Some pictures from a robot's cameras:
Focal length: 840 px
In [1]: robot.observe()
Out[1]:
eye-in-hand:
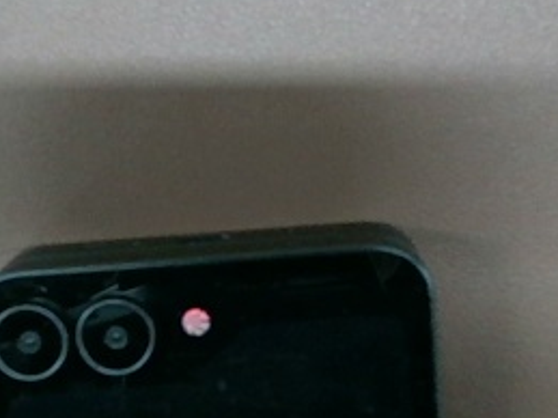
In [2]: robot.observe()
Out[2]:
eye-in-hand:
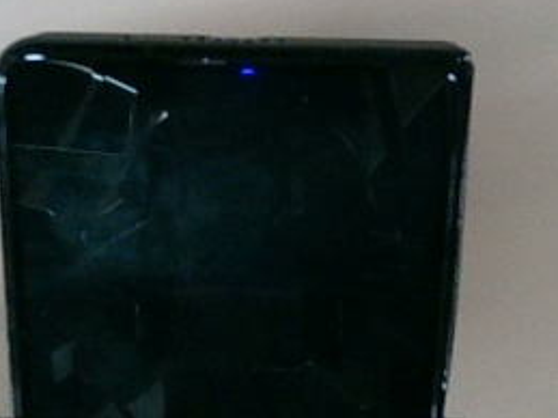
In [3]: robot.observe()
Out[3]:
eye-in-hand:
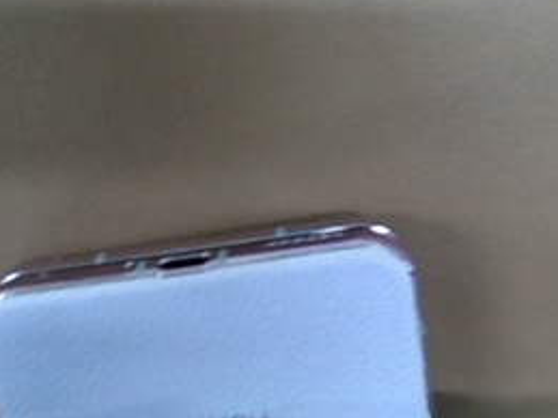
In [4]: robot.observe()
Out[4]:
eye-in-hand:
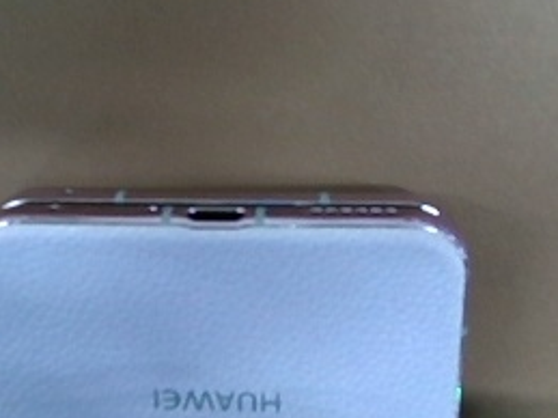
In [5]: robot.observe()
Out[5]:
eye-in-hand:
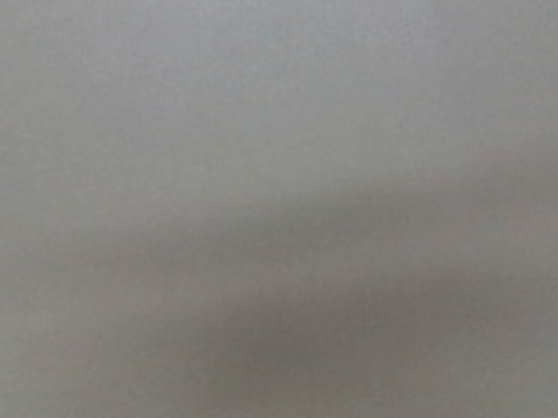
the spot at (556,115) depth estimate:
0.54 m
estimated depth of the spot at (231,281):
0.58 m
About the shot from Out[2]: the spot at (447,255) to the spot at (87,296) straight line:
0.06 m
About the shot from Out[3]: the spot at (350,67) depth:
0.14 m
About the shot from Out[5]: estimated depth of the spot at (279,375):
0.59 m
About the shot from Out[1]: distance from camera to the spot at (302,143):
0.13 m
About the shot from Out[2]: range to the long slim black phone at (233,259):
0.14 m
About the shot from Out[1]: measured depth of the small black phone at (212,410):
0.13 m
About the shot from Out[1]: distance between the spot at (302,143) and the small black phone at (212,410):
0.04 m
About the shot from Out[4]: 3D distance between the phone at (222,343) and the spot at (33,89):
0.05 m
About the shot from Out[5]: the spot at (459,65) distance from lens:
0.54 m
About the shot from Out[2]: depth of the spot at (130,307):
0.14 m
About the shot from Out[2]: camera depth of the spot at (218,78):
0.13 m
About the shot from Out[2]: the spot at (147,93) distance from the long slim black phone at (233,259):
0.03 m
